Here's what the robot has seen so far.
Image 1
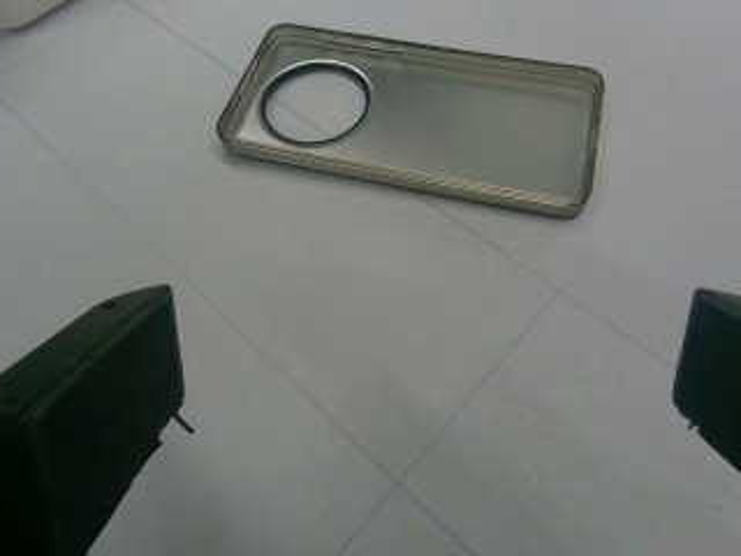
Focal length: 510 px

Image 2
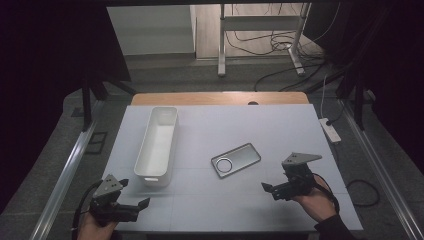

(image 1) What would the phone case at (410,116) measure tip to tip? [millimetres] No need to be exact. 174 mm
